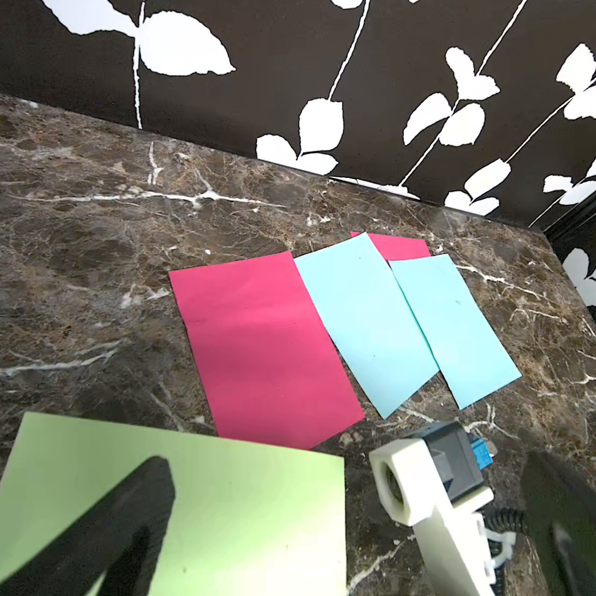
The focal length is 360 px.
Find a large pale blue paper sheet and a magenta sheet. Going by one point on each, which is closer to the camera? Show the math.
Large pale blue paper sheet: pixel (364, 311), depth ≈ 47.2 cm
Magenta sheet: pixel (275, 380), depth ≈ 36.7 cm
Compare the depths: 36.7 < 47.2
Closer: magenta sheet
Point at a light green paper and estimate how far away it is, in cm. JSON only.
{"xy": [257, 519], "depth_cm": 15.3}
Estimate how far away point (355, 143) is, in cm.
59.4
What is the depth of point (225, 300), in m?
0.390
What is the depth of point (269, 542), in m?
0.151
